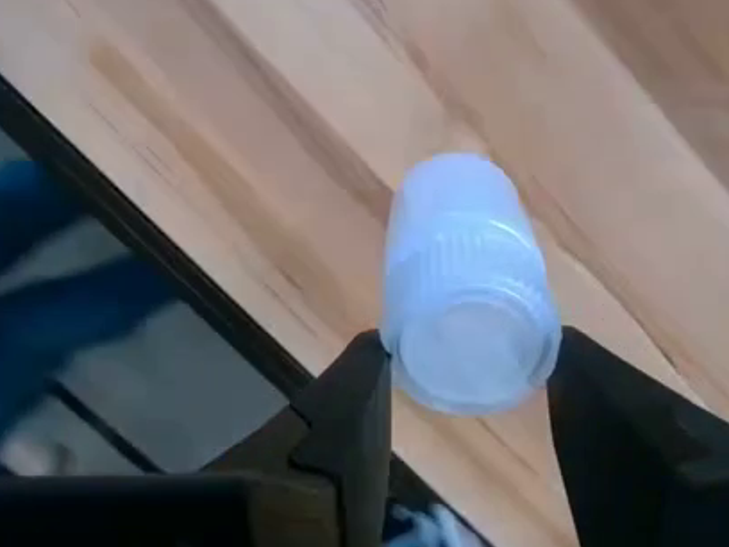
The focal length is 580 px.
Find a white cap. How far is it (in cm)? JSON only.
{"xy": [469, 326], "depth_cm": 9.6}
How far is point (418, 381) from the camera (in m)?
0.100
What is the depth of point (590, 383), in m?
0.081
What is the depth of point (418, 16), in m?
0.189
